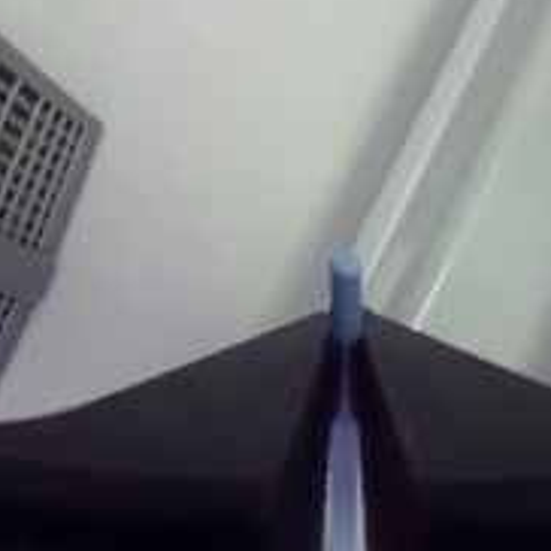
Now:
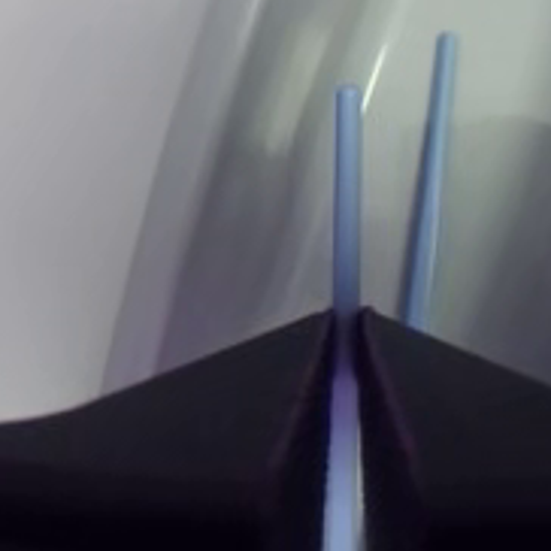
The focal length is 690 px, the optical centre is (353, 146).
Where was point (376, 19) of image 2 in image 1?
[506, 112]
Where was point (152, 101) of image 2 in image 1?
[347, 147]
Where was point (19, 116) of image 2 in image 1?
[239, 145]
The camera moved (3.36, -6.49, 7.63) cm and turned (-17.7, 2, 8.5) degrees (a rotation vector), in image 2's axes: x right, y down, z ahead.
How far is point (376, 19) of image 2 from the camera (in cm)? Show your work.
In image 1: (506, 112)
Lens distortion: small
With the camera's turn undone = (506, 112) rotated by (17.7, -2, -8.5) degrees = (467, -133)
Shift in y = -133 - 19 = -152 px
Pixels from centre = -133 - 146 = -279 px
Depth = (focal length × move down - pixels from centre × move ahead) / shift = (690 × (-6.49) - (-279) × 7.63) / (-152) = (-4478.1 - (-2128.77)) / (-152) = -2349.33 / (-152) = 15.5 cm
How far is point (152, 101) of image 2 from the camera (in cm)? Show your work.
In image 1: (347, 147)
Lens distortion: too large to triangulate
Estimated depth ≈ 16.9 cm
